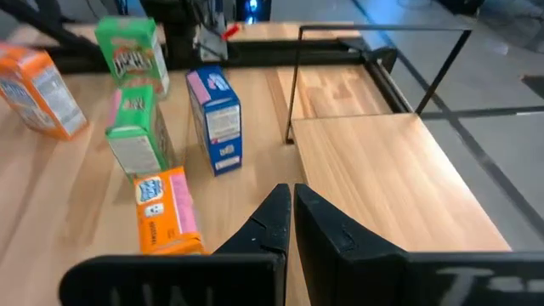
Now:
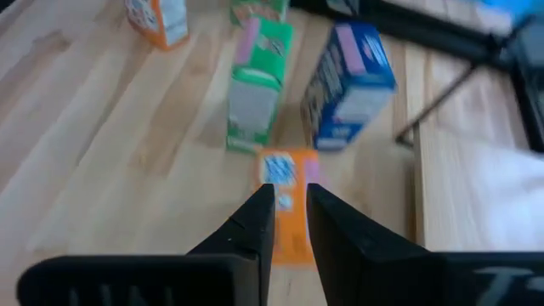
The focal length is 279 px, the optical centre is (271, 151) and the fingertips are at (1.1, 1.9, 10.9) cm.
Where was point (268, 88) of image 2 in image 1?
[139, 136]
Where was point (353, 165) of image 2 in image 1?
[254, 174]
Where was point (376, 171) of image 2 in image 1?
[276, 172]
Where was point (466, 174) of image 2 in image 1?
[337, 149]
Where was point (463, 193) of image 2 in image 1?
[338, 162]
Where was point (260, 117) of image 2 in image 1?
[150, 162]
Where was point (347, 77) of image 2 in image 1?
[201, 108]
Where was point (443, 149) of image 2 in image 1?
[314, 134]
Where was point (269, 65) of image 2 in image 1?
[132, 119]
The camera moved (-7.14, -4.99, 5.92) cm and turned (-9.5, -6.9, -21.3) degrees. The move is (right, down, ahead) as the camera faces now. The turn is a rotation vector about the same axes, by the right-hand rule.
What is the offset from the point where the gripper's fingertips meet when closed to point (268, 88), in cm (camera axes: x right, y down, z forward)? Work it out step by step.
Same point in image 1: (139, 136)
Lens distortion: small
Without the rotation = (139, 136) rotated by (9.5, 6.9, 21.3) degrees = (196, 51)
Shift in x = 196 - 268 = -72 px
Pixels from centre = 196 - 271 = -75 px
Depth = (focal length * move right - pixels from centre * move ahead) / shift = (279 * (-7.14) - (-75) * 5.92) / (-72) = (-1992.06 - (-444)) / (-72) = -1548.06 / (-72) = 21.5 cm
Right of the camera = (x - centre x) * depth / focal length = (268 - 271) * 21.5 / 279 = -0.2 cm
Down from the camera = (y - centre y) * depth / focal length = (88 - 151) * 21.5 / 279 = -4.9 cm
Offset = (right, down, depth) - fingertips = (-0.2, -4.9, 21.5) - (1.1, 1.9, 10.9) = (-1.3, -6.8, 10.6) cm
If I closed now, would that point be between the fingertips? no
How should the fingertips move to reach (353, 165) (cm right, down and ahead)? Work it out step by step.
Same point in image 1: (254, 174)
Lens distortion: small
Without the rotation = (254, 174) rotated by (9.5, 6.9, 21.3) degrees = (288, 127)
Shift in x = 288 - 353 = -65 px
Pixels from centre = 288 - 271 = 17 px
Depth = (focal length * move right - pixels from centre * move ahead) / shift = (279 * (-7.14) - 17 * 5.92) / (-65) = (-1992.06 - 100.64) / (-65) = -2092.7 / (-65) = 32.2 cm
Right of the camera = (x - centre x) * depth / focal length = (353 - 271) * 32.2 / 279 = 9.5 cm
Down from the camera = (y - centre y) * depth / focal length = (165 - 151) * 32.2 / 279 = 1.6 cm
Offset = (right, down, depth) - fingertips = (9.5, 1.6, 32.2) - (1.1, 1.9, 10.9) = (8.4, -0.3, 21.3) cm
If I closed now, would that point be between the fingertips? no
